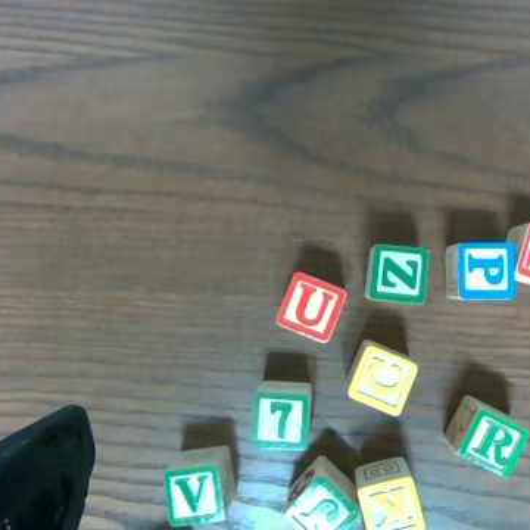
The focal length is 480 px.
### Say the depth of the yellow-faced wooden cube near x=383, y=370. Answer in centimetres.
About 25.4 cm

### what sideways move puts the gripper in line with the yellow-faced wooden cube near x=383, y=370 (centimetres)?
3.4 cm to the right

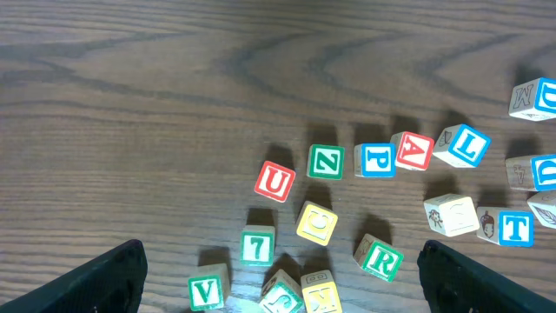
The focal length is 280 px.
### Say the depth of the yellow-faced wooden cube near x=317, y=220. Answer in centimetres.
About 25.4 cm

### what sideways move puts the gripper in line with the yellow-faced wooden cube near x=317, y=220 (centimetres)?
3.4 cm to the right

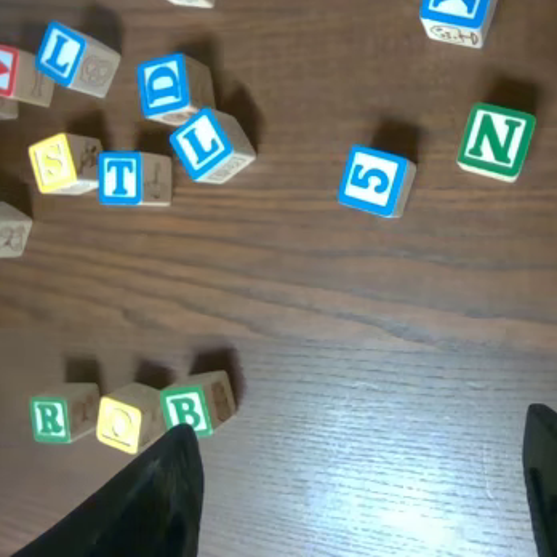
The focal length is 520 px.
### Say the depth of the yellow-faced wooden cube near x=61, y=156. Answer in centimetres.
About 31.3 cm

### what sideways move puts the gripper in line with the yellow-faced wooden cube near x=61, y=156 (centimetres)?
17.5 cm to the left

